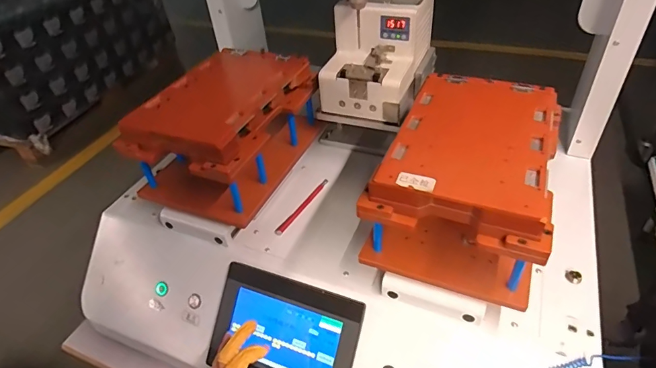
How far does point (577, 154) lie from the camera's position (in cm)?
68.0

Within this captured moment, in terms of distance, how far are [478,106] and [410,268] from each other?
21.8 centimetres

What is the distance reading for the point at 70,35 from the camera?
6.432ft

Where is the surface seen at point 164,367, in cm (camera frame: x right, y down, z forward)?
(-26.3, 29.5, 66.9)

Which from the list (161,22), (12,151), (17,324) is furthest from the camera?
(161,22)

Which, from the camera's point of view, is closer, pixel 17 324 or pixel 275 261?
pixel 275 261

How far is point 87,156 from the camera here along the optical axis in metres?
1.952

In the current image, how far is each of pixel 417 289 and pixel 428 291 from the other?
0.013 metres

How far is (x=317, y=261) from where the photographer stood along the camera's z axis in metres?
0.567

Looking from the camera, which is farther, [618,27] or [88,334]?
[88,334]

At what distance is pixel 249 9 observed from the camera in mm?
854

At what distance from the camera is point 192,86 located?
0.624 metres

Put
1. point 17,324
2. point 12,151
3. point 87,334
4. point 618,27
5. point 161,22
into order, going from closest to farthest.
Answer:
point 618,27, point 87,334, point 17,324, point 12,151, point 161,22

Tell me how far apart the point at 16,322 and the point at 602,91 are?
1.892 meters

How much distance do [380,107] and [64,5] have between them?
6.340ft

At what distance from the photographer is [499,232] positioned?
0.399 meters

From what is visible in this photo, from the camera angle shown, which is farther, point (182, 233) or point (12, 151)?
point (12, 151)

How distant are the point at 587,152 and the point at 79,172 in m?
1.964

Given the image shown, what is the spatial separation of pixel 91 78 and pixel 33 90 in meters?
0.331

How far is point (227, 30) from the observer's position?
0.827 meters

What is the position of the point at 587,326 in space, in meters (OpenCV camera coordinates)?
(0.294, 0.162, 0.469)

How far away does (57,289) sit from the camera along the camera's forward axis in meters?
1.596

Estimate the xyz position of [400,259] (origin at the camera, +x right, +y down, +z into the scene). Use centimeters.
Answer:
(8.8, 9.1, 50.2)
